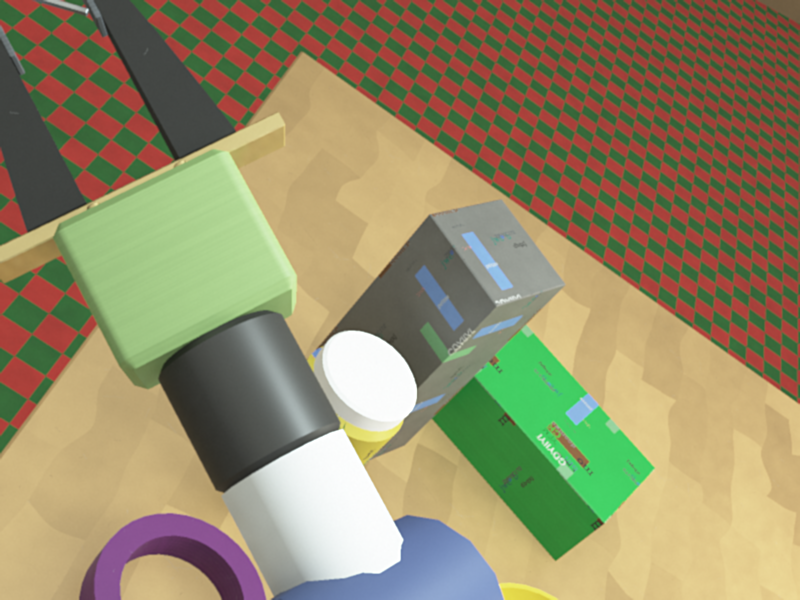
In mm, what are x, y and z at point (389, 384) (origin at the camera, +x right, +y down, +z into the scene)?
(-6, 50, 722)

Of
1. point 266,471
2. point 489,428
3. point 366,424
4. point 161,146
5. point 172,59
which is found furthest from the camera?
point 161,146

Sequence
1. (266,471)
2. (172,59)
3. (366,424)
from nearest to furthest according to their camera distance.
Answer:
1. (266,471)
2. (172,59)
3. (366,424)

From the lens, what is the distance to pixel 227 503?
428mm

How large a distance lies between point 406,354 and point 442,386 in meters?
0.047

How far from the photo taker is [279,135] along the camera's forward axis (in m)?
0.463

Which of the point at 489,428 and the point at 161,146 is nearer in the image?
the point at 489,428

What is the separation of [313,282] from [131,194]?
1.722ft

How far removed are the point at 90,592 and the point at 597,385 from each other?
53.3 cm

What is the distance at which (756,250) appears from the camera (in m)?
2.877

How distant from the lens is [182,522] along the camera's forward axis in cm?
72.4

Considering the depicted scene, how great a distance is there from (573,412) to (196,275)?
1.806 ft

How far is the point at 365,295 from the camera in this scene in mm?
792

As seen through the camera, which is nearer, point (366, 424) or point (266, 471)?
point (266, 471)

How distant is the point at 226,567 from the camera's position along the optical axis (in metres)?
0.725

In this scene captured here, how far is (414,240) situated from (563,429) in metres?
0.233

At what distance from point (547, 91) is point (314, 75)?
1.746 meters

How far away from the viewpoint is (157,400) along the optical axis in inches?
31.53

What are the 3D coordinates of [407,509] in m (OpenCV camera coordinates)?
(0.005, 0.147, 0.860)

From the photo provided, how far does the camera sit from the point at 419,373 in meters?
0.773

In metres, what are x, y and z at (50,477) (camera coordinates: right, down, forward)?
(-0.206, 0.105, 0.723)

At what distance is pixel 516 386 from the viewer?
2.988ft
